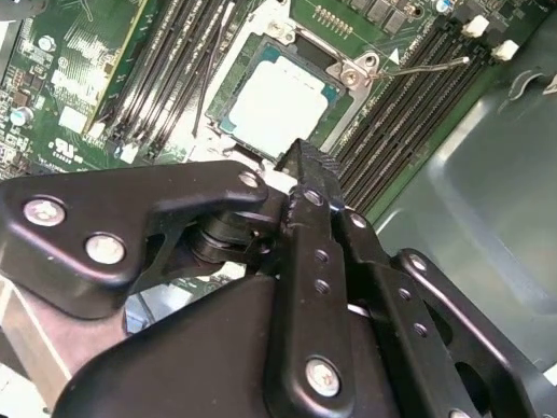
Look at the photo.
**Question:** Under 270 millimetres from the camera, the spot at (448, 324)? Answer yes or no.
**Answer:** yes

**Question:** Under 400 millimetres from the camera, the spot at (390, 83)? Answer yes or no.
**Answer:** yes

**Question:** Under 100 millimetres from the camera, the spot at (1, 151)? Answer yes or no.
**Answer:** no

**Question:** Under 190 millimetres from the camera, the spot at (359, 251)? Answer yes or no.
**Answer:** yes

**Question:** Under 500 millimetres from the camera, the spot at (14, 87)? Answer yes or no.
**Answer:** yes

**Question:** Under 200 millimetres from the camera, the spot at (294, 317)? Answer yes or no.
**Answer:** yes

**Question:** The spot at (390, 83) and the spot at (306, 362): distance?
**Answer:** approx. 197 millimetres

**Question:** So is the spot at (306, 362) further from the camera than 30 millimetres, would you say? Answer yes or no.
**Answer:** yes

